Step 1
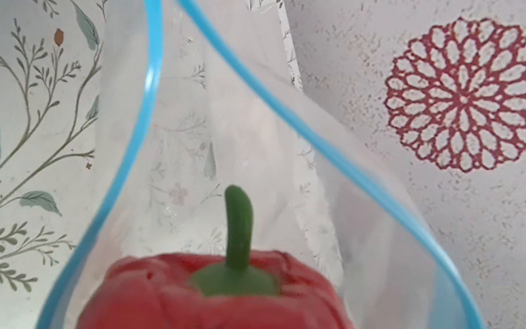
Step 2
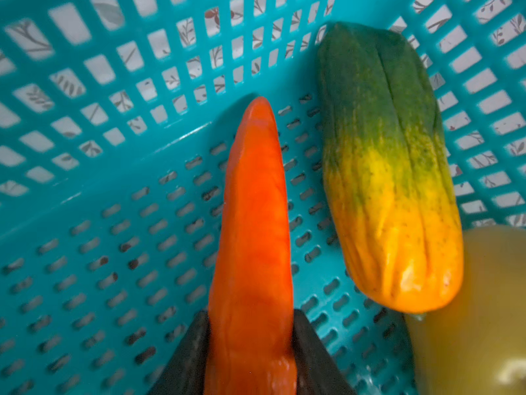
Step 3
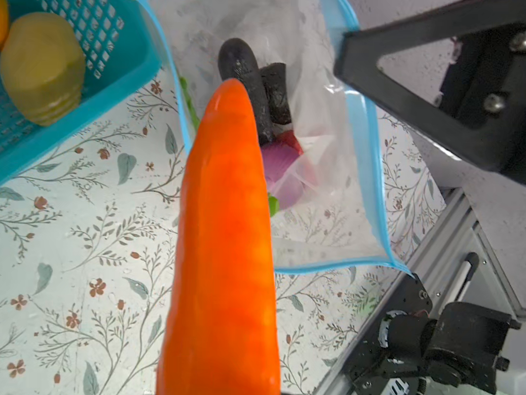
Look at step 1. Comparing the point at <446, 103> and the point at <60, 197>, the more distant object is the point at <446, 103>.
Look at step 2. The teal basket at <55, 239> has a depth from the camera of 96 mm.
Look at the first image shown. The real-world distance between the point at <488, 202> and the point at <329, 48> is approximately 264 mm.
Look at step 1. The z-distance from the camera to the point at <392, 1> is 533 mm.
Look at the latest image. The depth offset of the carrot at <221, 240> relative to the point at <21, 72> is -167 mm.
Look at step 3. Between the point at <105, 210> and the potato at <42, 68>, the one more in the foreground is the potato at <42, 68>.
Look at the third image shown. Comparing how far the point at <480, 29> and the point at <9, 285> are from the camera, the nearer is the point at <480, 29>.
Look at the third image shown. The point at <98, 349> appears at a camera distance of 293 mm.
